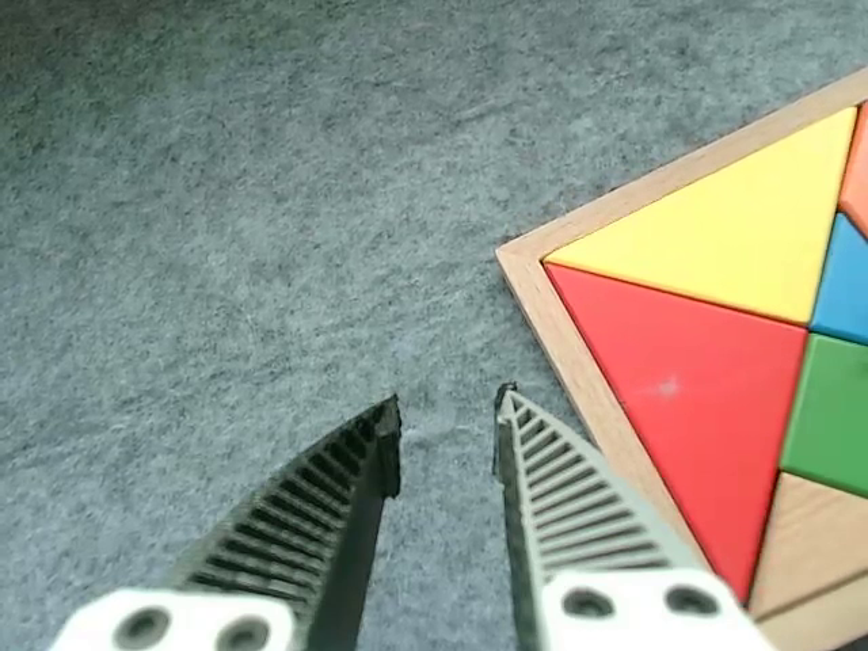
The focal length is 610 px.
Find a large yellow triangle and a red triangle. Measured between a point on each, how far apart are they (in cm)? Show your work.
Large yellow triangle: at (739, 238), depth ≈ 16.4 cm
Red triangle: at (703, 373), depth ≈ 15.4 cm
Difference in the image plane ≈ 3.8 cm
Depth difference = 16.4 - 15.4 = 1.0 cm
Distance = √(difference in the image plane² + depth difference²) = √(3.8² + 1.0²) = 3.9 cm
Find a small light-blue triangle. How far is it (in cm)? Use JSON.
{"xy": [842, 297], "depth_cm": 15.2}
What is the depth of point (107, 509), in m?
0.192
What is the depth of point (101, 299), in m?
0.225
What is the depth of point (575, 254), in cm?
17.5
